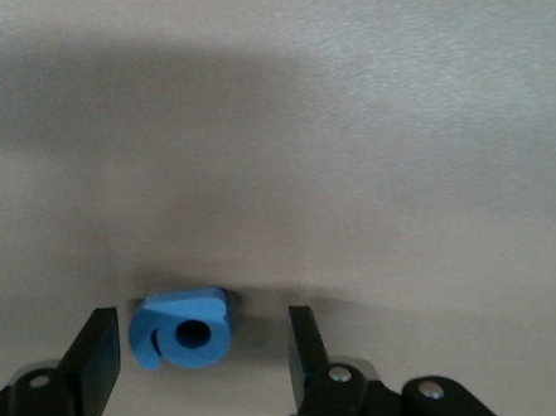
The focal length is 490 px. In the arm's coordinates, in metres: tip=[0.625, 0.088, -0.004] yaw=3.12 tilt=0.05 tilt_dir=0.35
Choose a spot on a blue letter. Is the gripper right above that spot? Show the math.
Blue letter: at (187, 333)
Spot straight below the gripper: (202, 328)
Gap right in the image ≈ -0.005 m
Gap up in the image ≈ 0.000 m
Image right, in the arm's axes = (cos(yaw), sin(yaw)) = (cos(3.12), sin(3.12)) = (-1.000, 0.022)
Image up, in the arm's axes = (-sin(yaw), cos(yaw)) = (-0.022, -1.000)
Move = gap right × image right + gap up × image up = -0.005 × (-1.000, 0.022) + 0.000 × (-0.022, -1.000) = (0.005, 0.000) m
Target = tip + move = (0.625, 0.088) + (0.005, 0.000) = (0.630, 0.088) m
Length of the move = √(0.005² + 0.000²) = 0.005 m
Lined up (within 0.02 m)? 0.005 < 0.02, so yes
